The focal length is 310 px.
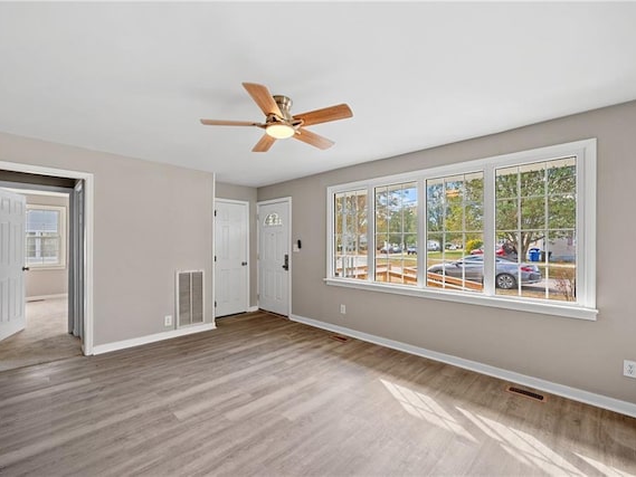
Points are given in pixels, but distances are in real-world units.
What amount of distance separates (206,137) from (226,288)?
3.13 meters

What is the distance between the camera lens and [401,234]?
396 cm

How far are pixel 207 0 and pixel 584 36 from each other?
6.60ft

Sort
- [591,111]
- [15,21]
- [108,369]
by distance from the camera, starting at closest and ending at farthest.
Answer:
[15,21] < [591,111] < [108,369]

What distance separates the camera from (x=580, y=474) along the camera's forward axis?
182 cm

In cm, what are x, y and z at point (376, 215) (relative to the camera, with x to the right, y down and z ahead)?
(82, -33, 429)

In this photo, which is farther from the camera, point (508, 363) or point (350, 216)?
point (350, 216)

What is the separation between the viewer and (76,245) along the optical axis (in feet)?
14.2

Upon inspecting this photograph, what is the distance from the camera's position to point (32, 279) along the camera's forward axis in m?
7.01

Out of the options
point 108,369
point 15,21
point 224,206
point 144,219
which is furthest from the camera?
point 224,206

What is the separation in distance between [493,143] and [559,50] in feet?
4.59

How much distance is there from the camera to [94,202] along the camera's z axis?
374 cm

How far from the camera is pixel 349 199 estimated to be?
4.63 metres

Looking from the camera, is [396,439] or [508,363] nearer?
[396,439]

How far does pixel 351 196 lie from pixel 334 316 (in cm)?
186

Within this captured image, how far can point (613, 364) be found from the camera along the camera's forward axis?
2.49 metres

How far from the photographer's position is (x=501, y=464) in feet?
6.24

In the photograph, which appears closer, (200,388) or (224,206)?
(200,388)

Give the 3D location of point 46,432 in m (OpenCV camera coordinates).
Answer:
(-1.96, 1.41, 2.22)

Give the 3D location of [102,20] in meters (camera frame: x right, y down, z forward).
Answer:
(-1.11, -1.12, 1.57)

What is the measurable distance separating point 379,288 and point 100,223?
3617 millimetres

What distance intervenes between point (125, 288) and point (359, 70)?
150 inches

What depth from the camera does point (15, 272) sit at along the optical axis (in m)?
4.50
